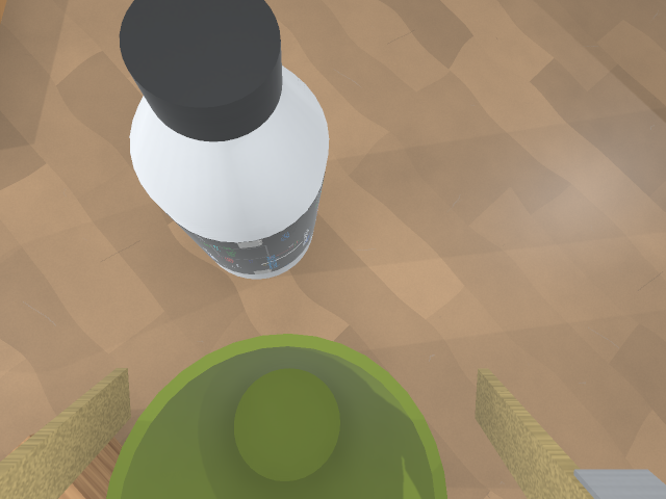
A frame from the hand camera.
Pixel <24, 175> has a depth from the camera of 194 mm.
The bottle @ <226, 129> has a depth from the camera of 82 mm.
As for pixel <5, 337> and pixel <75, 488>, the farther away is pixel <5, 337>.
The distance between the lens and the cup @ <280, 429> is 176 mm.
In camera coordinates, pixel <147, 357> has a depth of 181 mm.
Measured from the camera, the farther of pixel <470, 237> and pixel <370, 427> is pixel <470, 237>.
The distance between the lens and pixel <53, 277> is 185 mm.
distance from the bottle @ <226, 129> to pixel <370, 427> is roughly 106 mm
